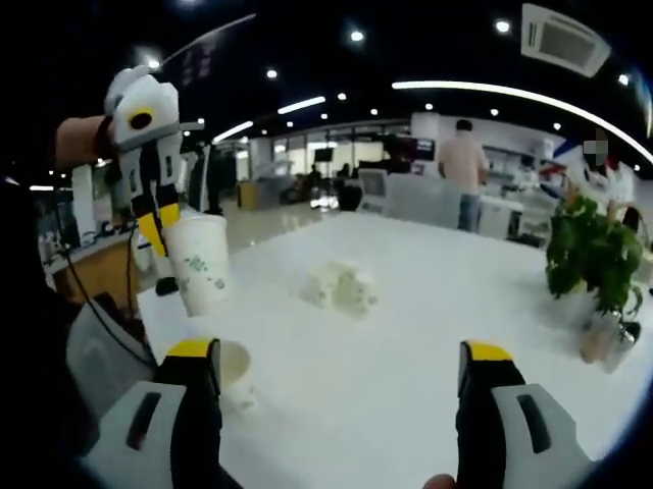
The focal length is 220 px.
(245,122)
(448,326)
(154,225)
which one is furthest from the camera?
(245,122)

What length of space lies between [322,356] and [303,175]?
18.821 feet

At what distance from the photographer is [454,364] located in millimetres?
286

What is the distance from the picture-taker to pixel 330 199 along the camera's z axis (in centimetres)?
539.9

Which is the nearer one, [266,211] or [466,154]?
[466,154]

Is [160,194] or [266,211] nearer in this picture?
[160,194]

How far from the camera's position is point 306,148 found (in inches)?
214.76

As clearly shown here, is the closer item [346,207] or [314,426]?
[314,426]

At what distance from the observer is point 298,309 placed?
17.87 inches

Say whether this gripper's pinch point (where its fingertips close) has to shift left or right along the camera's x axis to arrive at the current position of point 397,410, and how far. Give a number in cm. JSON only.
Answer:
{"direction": "right", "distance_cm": 7.1}

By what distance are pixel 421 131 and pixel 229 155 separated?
5.137m

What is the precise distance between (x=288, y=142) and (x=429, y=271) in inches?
229.21

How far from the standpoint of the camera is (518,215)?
1.961 meters

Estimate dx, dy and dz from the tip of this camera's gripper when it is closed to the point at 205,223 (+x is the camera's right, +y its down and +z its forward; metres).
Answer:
(-0.125, -0.077, 0.035)

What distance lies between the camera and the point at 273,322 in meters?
0.409

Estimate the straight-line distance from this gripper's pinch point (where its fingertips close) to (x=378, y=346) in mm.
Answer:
254

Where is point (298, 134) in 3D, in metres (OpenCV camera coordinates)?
(-1.049, -3.111, 5.314)

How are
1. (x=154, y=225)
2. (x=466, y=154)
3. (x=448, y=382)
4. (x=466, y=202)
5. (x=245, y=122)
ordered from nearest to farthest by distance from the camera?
1. (x=154, y=225)
2. (x=448, y=382)
3. (x=466, y=154)
4. (x=466, y=202)
5. (x=245, y=122)

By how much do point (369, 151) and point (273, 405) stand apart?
18.669ft

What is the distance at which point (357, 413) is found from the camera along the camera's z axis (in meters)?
0.226

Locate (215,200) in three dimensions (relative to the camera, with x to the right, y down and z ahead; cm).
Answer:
(-48.4, -19.3, 75.8)

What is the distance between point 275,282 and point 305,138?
5.745 meters

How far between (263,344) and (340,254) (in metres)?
0.440

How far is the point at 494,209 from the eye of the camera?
2.197 meters

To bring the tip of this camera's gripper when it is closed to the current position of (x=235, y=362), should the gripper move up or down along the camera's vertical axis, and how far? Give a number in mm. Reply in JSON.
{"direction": "down", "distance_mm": 72}

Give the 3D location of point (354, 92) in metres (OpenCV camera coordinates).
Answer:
(0.379, -3.321, 3.732)

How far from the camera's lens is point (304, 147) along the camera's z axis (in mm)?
5434
